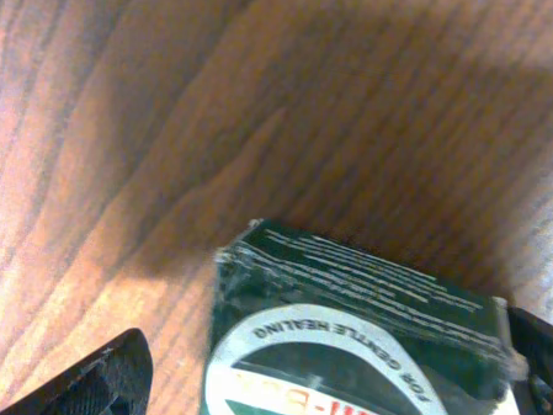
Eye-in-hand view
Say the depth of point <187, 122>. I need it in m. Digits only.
0.109
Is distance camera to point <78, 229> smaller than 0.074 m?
No.
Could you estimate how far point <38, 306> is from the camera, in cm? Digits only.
15.4
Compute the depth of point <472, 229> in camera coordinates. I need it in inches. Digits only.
3.4
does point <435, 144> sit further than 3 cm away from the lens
Yes.
